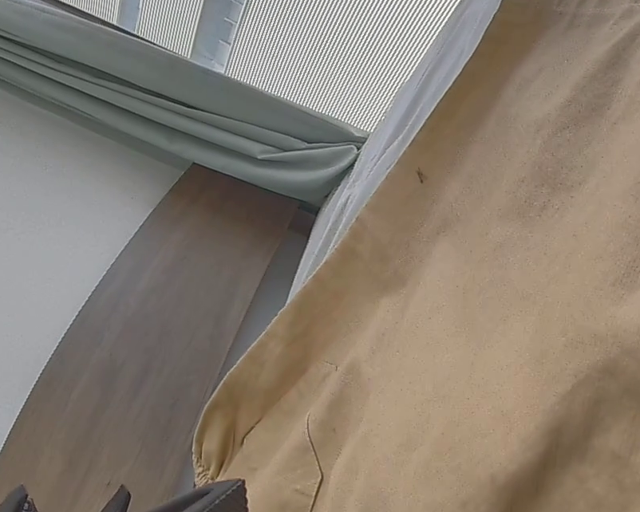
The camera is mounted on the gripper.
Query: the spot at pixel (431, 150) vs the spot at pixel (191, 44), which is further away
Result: the spot at pixel (191, 44)
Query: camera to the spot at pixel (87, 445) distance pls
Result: ~83.7 centimetres
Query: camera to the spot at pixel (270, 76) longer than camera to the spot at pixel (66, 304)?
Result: yes
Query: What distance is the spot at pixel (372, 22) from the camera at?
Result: ~104.0 centimetres
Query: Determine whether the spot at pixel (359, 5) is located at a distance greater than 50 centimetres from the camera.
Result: yes
